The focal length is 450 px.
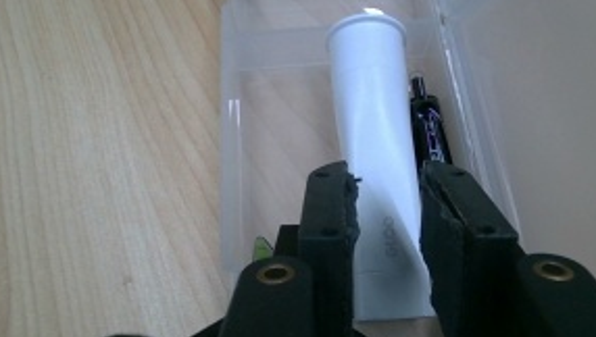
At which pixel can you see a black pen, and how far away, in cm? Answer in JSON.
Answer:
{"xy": [432, 130], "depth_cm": 13.3}

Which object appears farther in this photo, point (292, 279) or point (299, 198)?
point (299, 198)

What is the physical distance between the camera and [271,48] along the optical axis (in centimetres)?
16.7

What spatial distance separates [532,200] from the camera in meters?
0.138

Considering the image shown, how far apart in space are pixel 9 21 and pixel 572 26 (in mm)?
211

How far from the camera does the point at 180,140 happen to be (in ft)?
0.511

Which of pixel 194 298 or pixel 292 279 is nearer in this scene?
pixel 292 279

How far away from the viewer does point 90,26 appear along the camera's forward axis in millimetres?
177

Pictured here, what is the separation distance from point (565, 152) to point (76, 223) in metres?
0.159

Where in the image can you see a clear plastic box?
[242,82]

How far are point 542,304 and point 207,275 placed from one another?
0.100 meters

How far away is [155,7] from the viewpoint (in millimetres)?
178

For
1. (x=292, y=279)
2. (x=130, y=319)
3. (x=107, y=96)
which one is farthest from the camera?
(x=107, y=96)

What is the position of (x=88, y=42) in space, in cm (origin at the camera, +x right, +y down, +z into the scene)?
(-7.6, -4.6, 17.4)

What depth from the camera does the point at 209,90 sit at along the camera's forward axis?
162mm

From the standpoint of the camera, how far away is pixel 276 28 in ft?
0.559

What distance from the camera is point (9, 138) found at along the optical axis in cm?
16.1

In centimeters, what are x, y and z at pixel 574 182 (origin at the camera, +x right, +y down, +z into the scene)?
(9.0, 0.4, 13.8)

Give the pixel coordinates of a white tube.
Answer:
[376,125]

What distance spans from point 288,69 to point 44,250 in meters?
0.096
